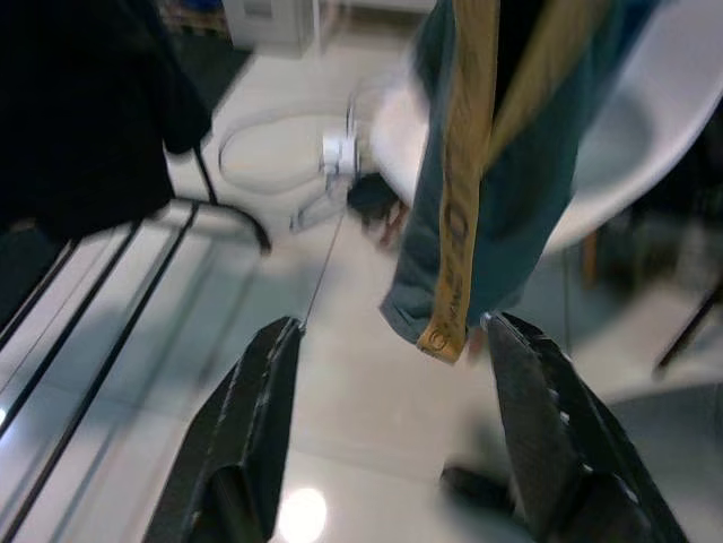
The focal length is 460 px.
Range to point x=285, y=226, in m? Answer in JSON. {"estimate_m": 1.084}
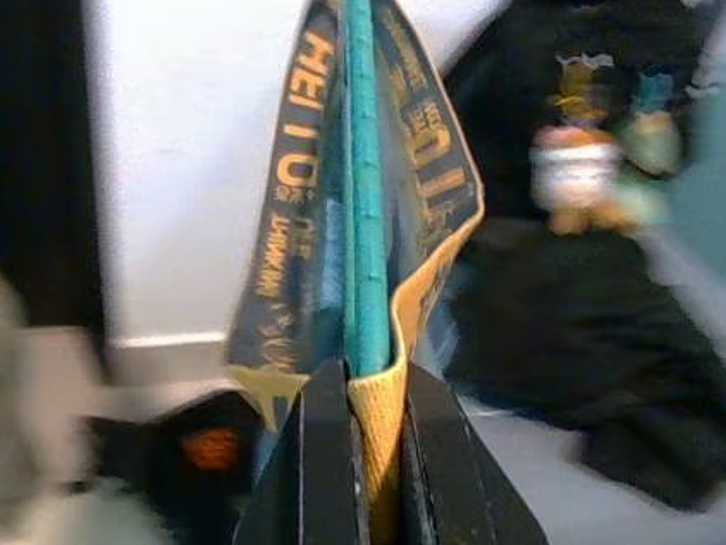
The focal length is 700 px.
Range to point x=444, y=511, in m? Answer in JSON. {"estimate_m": 0.071}
